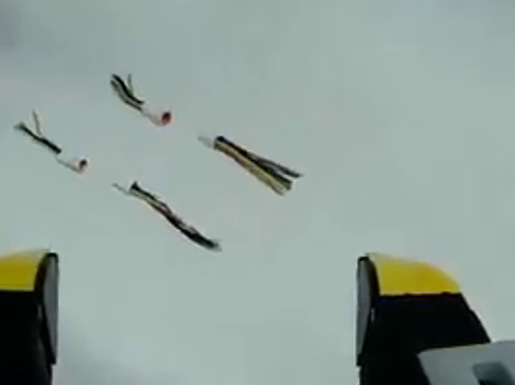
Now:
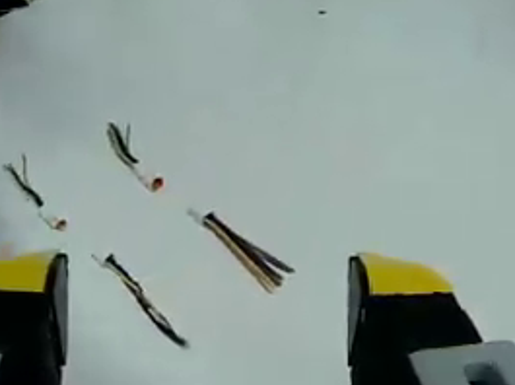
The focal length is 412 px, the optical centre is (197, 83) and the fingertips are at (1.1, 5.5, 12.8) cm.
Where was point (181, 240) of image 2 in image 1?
[195, 161]
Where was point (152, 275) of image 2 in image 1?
[174, 193]
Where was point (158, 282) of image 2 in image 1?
[180, 199]
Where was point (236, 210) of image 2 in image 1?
[240, 132]
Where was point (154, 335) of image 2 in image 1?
[184, 244]
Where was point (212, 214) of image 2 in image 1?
[221, 137]
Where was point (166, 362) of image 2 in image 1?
[190, 276]
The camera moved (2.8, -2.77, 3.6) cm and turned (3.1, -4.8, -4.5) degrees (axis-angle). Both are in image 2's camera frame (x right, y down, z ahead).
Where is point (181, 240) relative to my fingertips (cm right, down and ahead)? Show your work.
Same point in image 1: (195, 161)
Lens distortion: too large to triangulate
Depth by eye: about 24.9 cm
Right of the camera: about -1.0 cm
Down from the camera: about 10.0 cm
From the fingertips = (right, down, depth) - fingertips = (-1.0, 10.0, 24.9) - (1.1, 5.5, 12.8) = (-2.1, 4.5, 12.1) cm
Would the fingertips close on that exact spot? no
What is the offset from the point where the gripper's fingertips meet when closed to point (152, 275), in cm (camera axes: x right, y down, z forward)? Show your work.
Same point in image 1: (174, 193)
Lens distortion: too large to triangulate
Depth by eye: about 22.7 cm
Right of the camera: about -2.7 cm
Down from the camera: about 11.5 cm
From the fingertips = (right, down, depth) - fingertips = (-2.7, 11.5, 22.7) - (1.1, 5.5, 12.8) = (-3.8, 6.0, 9.9) cm
Would the fingertips close on that exact spot? no
